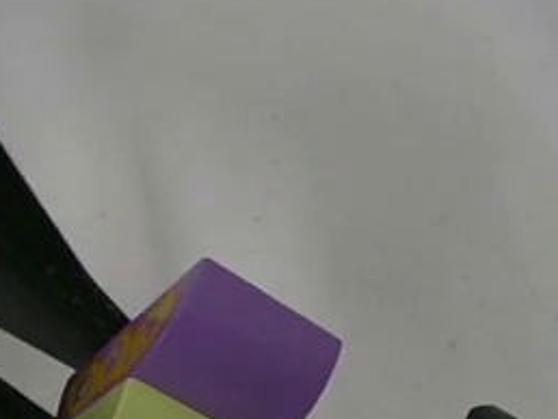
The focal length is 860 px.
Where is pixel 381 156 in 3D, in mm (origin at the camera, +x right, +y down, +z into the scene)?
(45, -23, 388)

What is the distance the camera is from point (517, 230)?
0.341 meters

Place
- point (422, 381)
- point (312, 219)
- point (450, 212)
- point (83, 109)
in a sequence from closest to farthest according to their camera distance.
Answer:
point (422, 381)
point (450, 212)
point (312, 219)
point (83, 109)

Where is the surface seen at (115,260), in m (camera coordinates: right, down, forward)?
(-0.082, 0.026, 0.427)

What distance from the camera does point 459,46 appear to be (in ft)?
1.317

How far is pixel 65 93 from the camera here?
51.2 centimetres

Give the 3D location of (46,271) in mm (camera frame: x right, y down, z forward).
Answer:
(-48, 13, 175)

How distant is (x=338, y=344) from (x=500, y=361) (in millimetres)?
174

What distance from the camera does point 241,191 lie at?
41.4cm

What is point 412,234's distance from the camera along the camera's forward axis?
36.0cm

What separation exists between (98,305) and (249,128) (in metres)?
0.260

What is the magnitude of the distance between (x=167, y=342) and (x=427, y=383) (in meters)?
0.197

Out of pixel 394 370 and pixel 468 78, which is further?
pixel 468 78

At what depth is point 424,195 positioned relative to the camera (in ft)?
1.207

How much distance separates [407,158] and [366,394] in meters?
0.109

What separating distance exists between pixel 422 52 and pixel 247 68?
0.095m

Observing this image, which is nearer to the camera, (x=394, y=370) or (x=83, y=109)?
(x=394, y=370)

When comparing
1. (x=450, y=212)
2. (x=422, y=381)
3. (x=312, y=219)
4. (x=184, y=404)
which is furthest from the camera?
(x=312, y=219)

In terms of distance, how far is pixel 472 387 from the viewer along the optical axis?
0.315m

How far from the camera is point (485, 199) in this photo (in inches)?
13.95

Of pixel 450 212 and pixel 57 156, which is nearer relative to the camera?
pixel 450 212

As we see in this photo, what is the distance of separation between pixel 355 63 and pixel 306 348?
0.286 metres

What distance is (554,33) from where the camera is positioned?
38.2 centimetres
